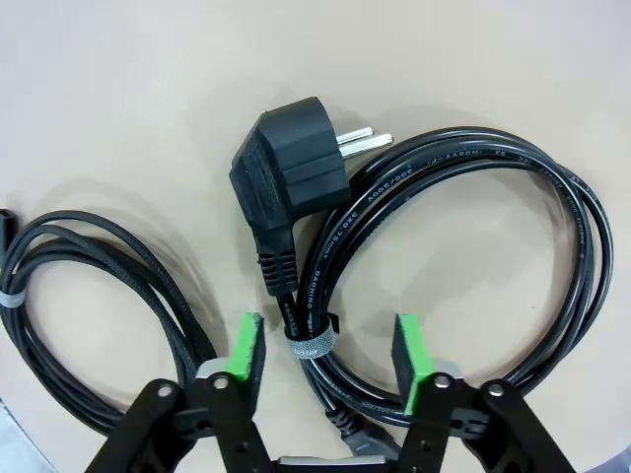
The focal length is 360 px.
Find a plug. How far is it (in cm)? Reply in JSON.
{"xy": [288, 172], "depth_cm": 10.4}
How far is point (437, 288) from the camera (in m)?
0.150
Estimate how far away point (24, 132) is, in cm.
13.5
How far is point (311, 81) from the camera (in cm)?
12.4
